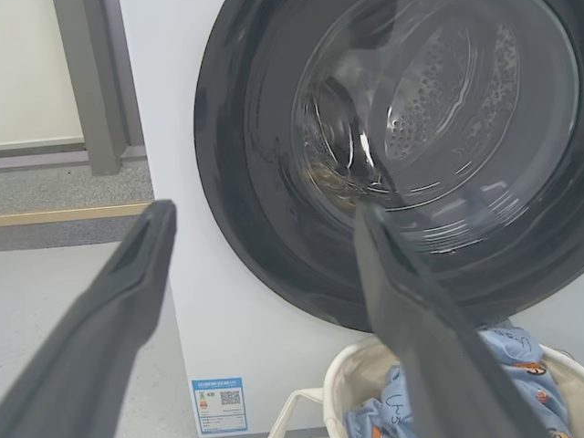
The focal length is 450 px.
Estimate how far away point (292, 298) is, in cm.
49.3
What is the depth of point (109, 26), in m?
1.071
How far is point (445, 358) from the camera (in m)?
0.069
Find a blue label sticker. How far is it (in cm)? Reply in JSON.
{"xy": [220, 402], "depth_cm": 58.1}
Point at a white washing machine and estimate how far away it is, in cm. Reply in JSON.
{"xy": [418, 17], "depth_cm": 43.7}
